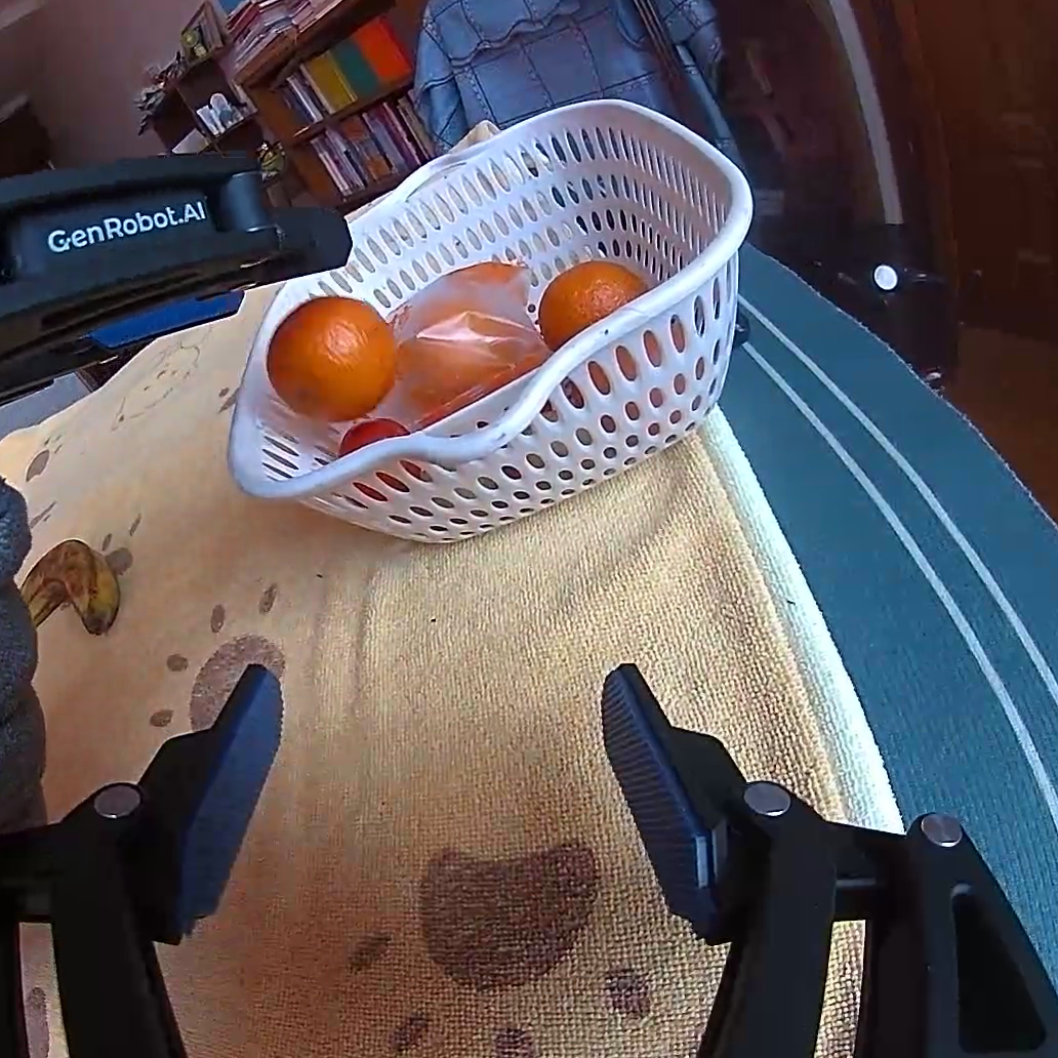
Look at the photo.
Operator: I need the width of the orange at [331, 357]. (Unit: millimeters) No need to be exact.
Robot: 38 millimetres
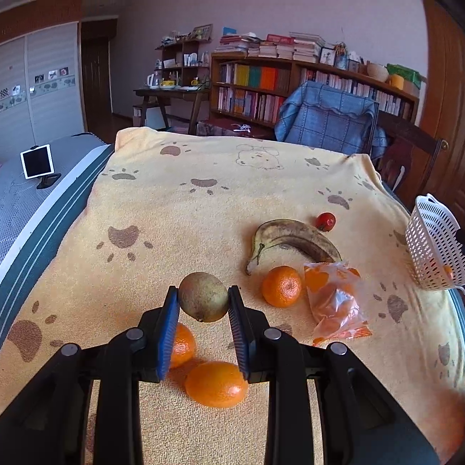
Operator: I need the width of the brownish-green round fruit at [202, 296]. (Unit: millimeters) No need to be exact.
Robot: 25 millimetres
